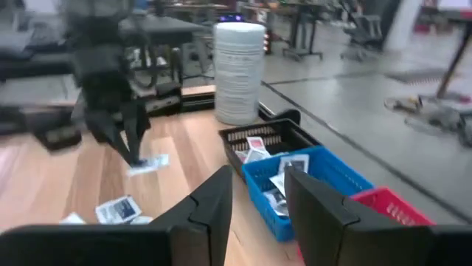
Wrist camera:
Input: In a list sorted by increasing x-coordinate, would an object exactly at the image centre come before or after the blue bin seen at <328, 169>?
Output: Before
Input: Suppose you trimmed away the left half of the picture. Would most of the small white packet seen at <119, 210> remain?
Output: No
